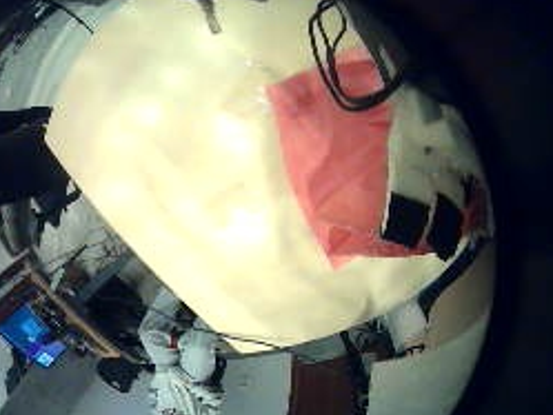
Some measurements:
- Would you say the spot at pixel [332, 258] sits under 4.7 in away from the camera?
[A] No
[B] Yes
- A
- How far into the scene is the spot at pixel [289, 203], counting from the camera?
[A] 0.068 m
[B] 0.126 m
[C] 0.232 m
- C
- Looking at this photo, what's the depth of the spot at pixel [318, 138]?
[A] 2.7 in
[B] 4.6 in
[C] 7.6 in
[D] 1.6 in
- C
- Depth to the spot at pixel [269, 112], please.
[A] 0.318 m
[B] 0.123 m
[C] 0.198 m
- C
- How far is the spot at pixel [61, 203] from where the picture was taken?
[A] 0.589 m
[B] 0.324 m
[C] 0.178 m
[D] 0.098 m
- B
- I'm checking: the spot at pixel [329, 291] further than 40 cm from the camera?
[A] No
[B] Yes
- A
